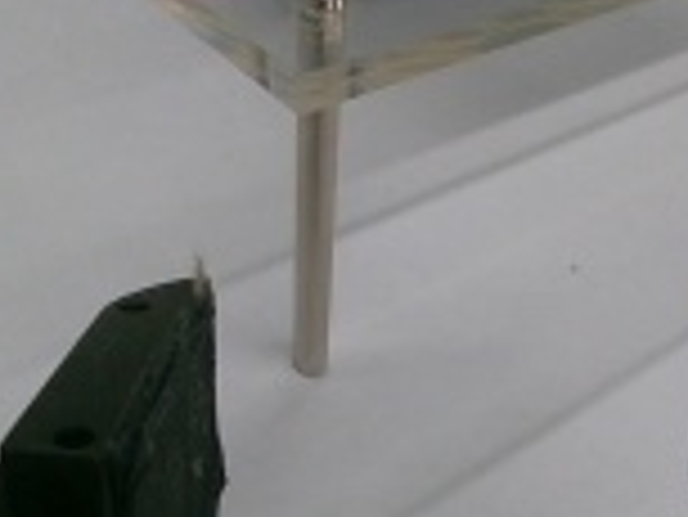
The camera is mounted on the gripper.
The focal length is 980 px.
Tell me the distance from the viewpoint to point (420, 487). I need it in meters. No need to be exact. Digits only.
0.16

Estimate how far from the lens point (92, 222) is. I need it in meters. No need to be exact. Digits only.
0.19

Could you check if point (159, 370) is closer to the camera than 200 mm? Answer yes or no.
Yes

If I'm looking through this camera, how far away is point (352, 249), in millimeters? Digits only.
193

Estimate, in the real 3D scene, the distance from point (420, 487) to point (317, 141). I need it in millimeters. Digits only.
60

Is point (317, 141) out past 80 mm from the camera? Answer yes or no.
Yes

